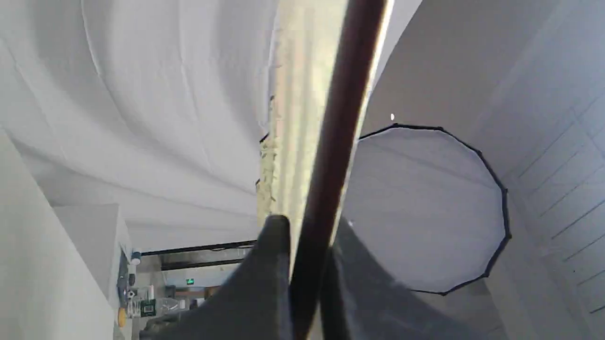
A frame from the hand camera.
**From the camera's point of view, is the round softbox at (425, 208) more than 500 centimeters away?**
No

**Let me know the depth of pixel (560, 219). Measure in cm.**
I'd estimate 373.9 centimeters.

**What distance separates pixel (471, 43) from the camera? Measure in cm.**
Roughly 314.3 centimeters from the viewpoint.

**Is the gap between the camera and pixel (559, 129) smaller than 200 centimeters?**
No

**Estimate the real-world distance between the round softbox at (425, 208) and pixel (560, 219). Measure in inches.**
Somewhere around 91.1 inches.

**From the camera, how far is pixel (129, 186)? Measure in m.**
Pixel (129, 186) sits about 1.852 meters away.

